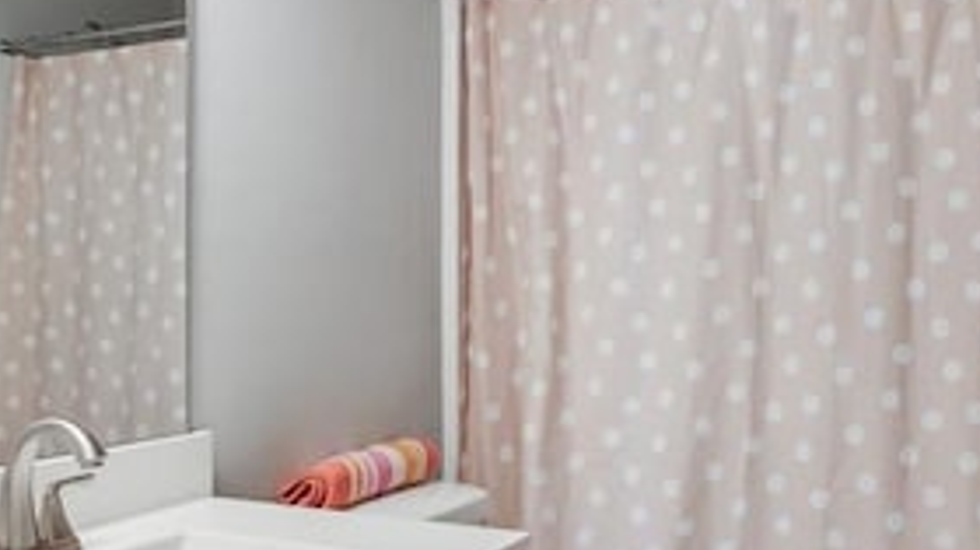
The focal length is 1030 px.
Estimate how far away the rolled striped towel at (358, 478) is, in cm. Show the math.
Endpoints: (278, 499), (438, 454)
Actual span ≈ 30.2 cm
Span in the image = √((438 − 278)² + (499 − 454)²) = 166 px
Distance = focal length × actual span / span in the image = 1030 × 30.2 / 166 = 187.4 cm
